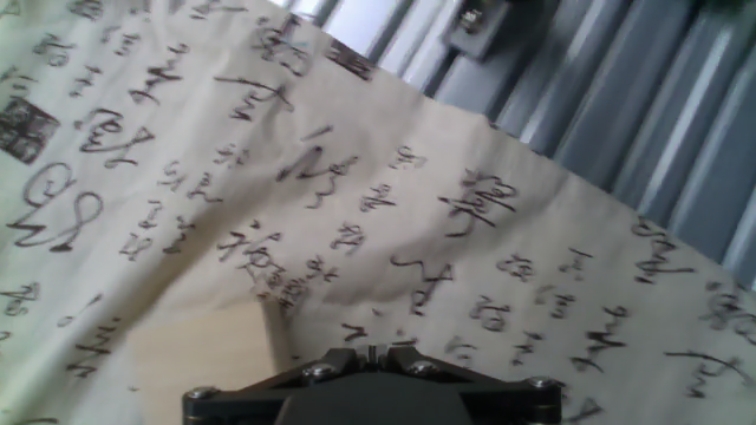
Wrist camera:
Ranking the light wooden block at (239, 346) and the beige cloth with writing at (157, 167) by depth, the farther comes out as the beige cloth with writing.
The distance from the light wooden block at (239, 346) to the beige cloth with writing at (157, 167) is 12 cm.
